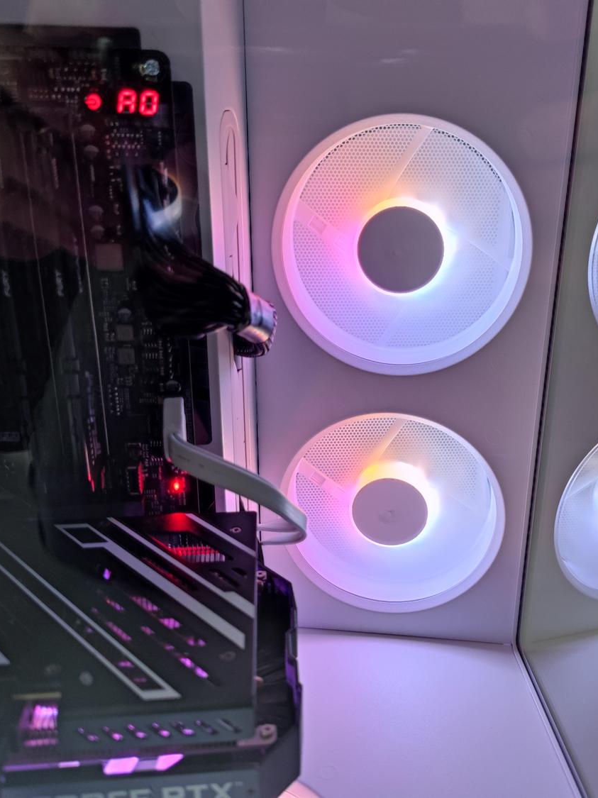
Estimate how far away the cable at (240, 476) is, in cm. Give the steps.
Endpoints: (162, 410), (302, 541)
Physical size ≈ 8.2 cm
Size in the image = √((302 − 162)² + (541 − 410)²) = 192 px
Focal length ≈ 740 px
Depth = focal length × physical size ÷ size in the image = 740 × 8.2 ÷ 192 = 31.6 cm
